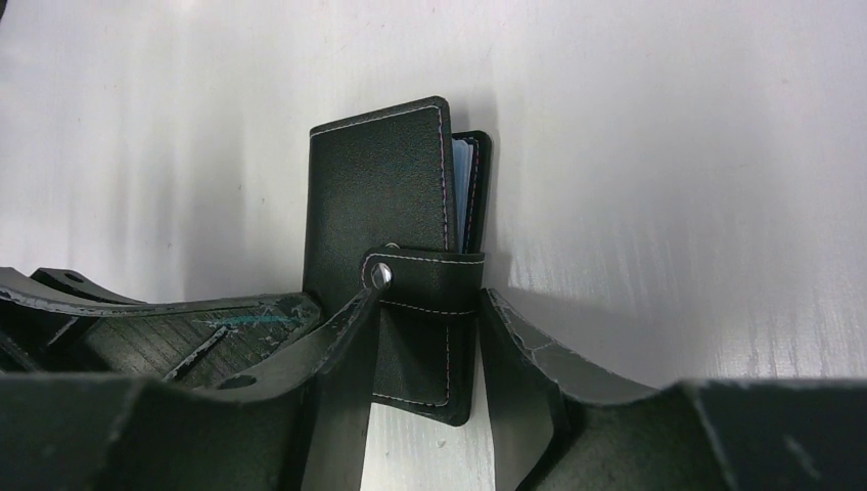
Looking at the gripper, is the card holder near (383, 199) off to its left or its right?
left
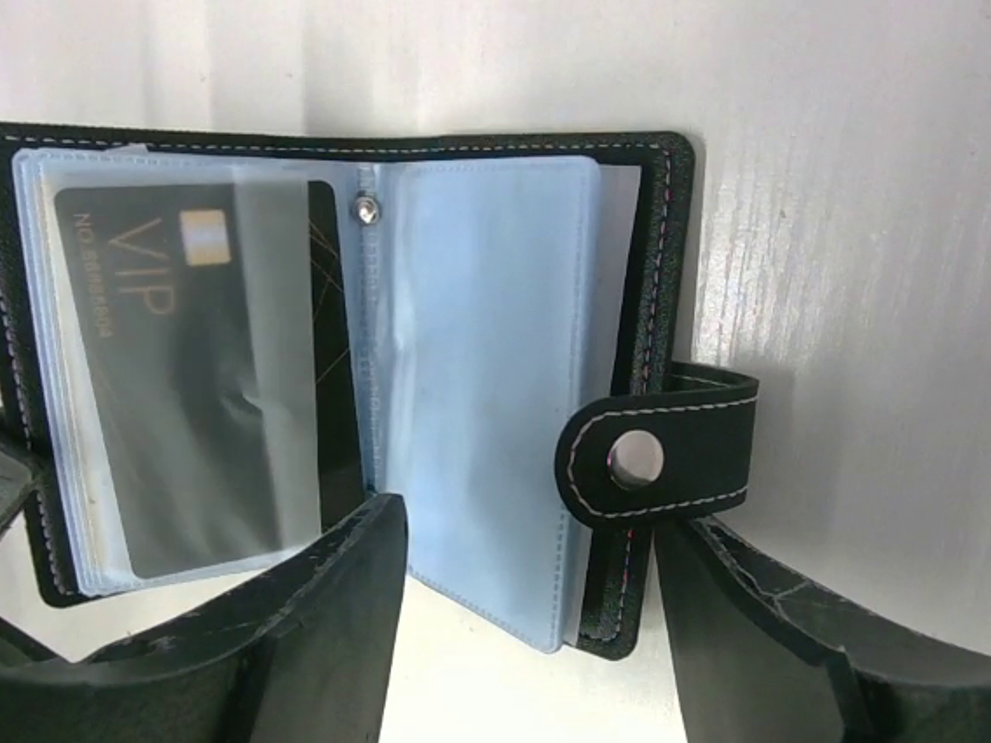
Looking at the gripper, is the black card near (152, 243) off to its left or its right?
left
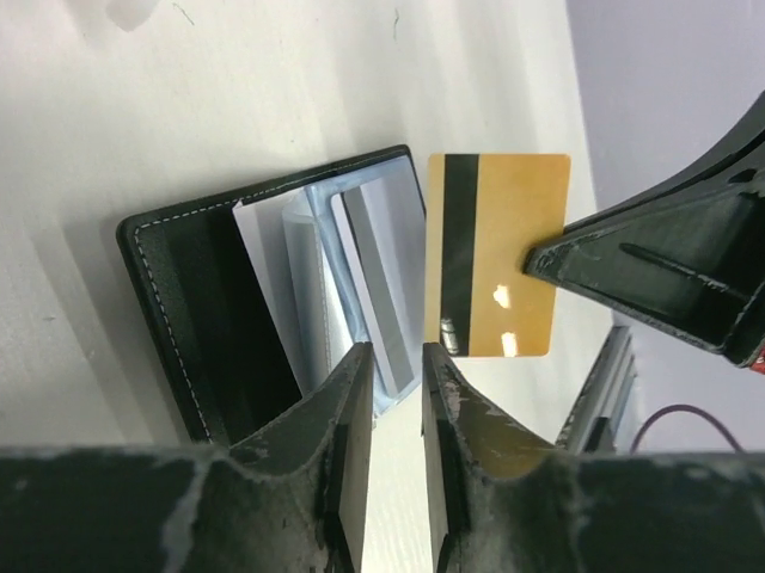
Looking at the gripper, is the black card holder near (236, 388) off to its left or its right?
left
